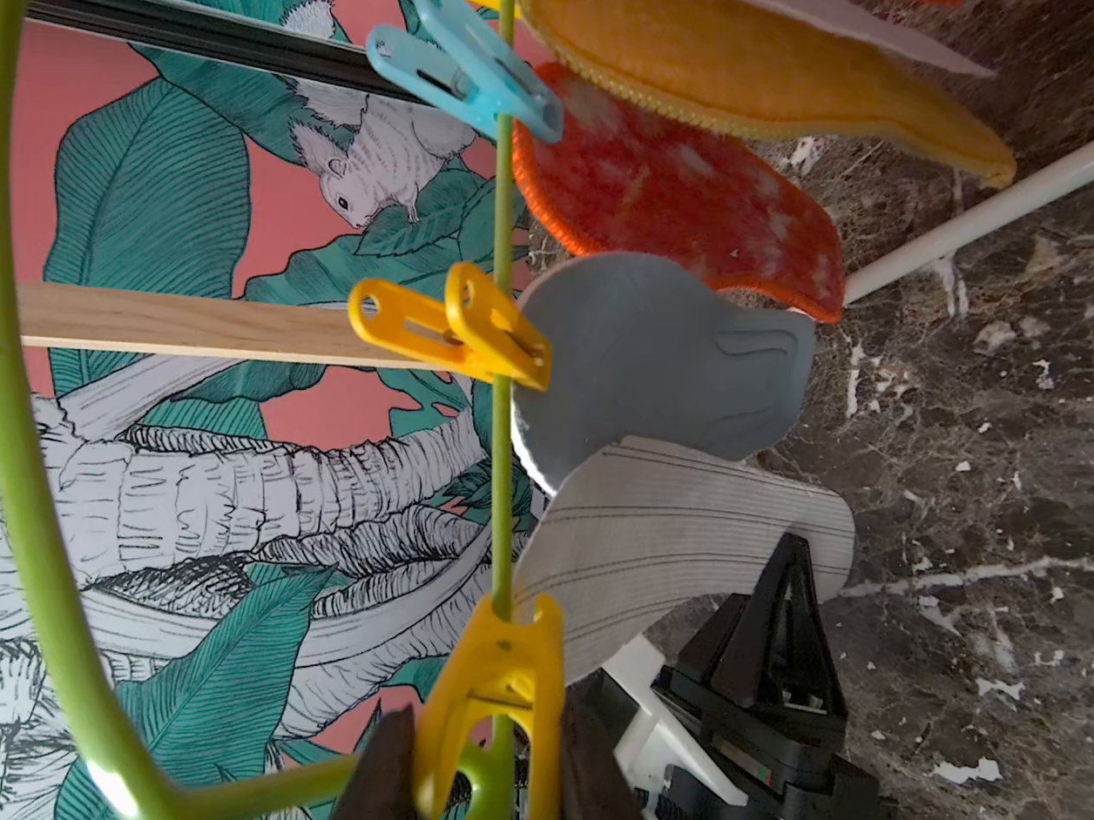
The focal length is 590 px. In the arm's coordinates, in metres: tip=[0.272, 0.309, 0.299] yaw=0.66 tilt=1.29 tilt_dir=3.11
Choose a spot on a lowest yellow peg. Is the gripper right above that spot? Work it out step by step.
Lowest yellow peg: at (501, 695)
Going straight down, the gripper lands at: (481, 734)
Offset right in the picture ≈ -0.010 m, after correcting for the viewing angle (in raw pixels, the point is right of the landing spot)
Offset up in the picture ≈ 0.002 m
Picture right, in the arm's axes = (cos(yaw), sin(yaw)) = (cos(0.66), sin(0.66)) = (0.790, 0.613)
Picture up, in the arm's axes = (-sin(yaw), cos(yaw)) = (-0.613, 0.790)
Move = offset right · picture right + offset up · picture up = -0.010 · (0.790, 0.613) + 0.002 · (-0.613, 0.790) = (-0.009, -0.005) m
Goal = tip + move = (0.272, 0.309) + (-0.009, -0.005) = (0.263, 0.304) m
Length of the move = √((-0.009)² + (-0.005)²) = 0.010 m
Lined up (within 0.02 m)? 0.010 < 0.02, so yes
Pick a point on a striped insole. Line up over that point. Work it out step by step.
Striped insole: at (664, 532)
Going straight down, the gripper lands at: (481, 734)
Offset right in the picture ≈ -0.082 m, after correcting for the viewing angle (in raw pixels, the point is right of the landing spot)
Offset up in the picture ≈ 0.030 m
Picture right, in the arm's axes = (cos(yaw), sin(yaw)) = (cos(0.66), sin(0.66)) = (0.790, 0.613)
Picture up, in the arm's axes = (-sin(yaw), cos(yaw)) = (-0.613, 0.790)
Move = offset right · picture right + offset up · picture up = -0.082 · (0.790, 0.613) + 0.030 · (-0.613, 0.790) = (-0.083, -0.027) m
Goal = tip + move = (0.272, 0.309) + (-0.083, -0.027) = (0.189, 0.282) m
Length of the move = √((-0.083)² + (-0.027)²) = 0.087 m
Lined up to begin with (within 0.02 m)? 0.087 ≥ 0.02, so no
